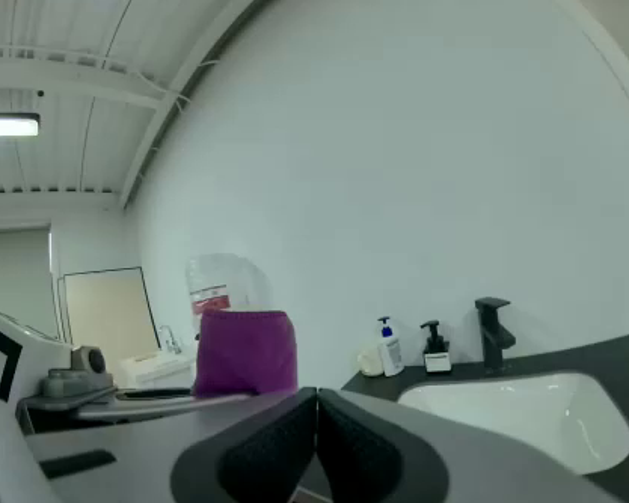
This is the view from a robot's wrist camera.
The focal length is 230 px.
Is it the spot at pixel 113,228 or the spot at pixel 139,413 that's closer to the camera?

It looks like the spot at pixel 139,413 is nearer.

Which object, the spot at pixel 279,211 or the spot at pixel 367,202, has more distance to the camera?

Probably the spot at pixel 279,211.

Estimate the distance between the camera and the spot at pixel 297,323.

Looks like 36 inches.

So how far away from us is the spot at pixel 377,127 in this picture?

About 27 inches from the camera.

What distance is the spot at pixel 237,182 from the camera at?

It's roughly 44 inches from the lens.

